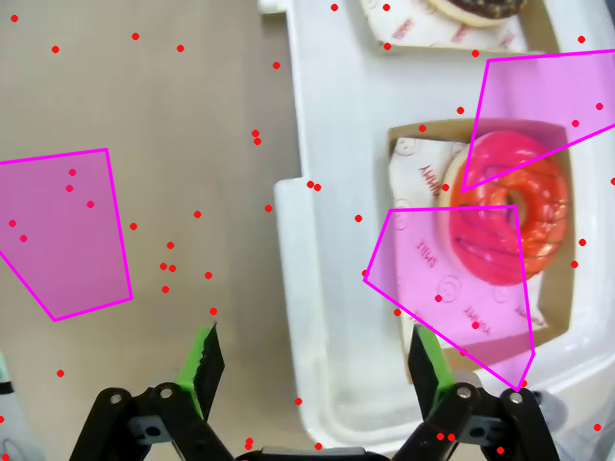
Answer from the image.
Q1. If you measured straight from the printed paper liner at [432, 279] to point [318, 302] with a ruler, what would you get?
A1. The Euclidean distance from the printed paper liner at [432, 279] to point [318, 302] measures 7.5 centimeters.

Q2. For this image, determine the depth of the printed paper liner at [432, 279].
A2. Looking through the camera, the printed paper liner at [432, 279] is about 20.7 centimeters away.

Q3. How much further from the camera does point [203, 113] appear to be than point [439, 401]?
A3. The depth offset of point [203, 113] relative to point [439, 401] is 10.6 centimeters.

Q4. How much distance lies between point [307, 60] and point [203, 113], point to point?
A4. The distance separating point [307, 60] and point [203, 113] is roughly 6.9 centimeters.

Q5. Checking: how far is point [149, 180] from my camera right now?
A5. The z-distance from the camera to point [149, 180] is 19.5 centimeters.

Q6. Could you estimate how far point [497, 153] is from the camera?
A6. The depth at point [497, 153] is 17.0 centimeters.

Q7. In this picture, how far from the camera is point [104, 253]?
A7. Point [104, 253] sits 19.8 centimeters from the camera.

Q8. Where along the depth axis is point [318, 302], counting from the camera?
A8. Measured from the camera, point [318, 302] is 18.9 centimeters away.

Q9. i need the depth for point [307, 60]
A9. From where the picture was taken, point [307, 60] is about 18.4 centimeters away.

